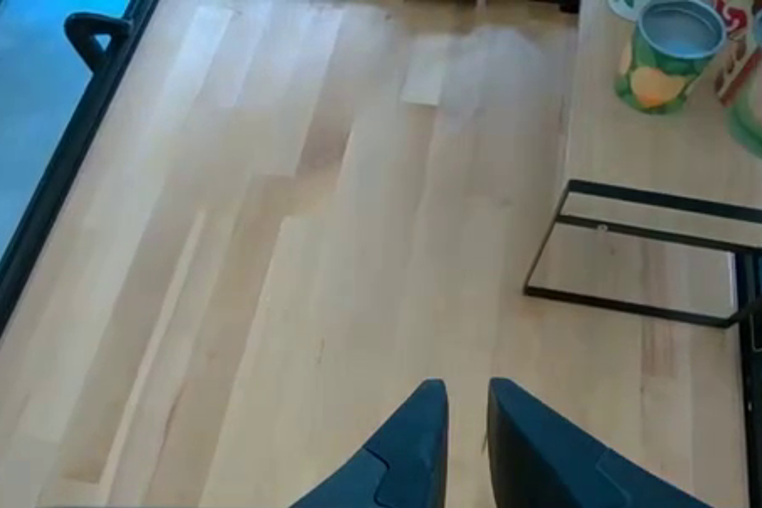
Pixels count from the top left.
Could you work out how far sideways the hand needs to shift to line up with the small can @ 756,39? (Unit: centimeters) Positive means right.
24.4
The small can @ 756,39 — depth? (Unit: centimeters)
40.0
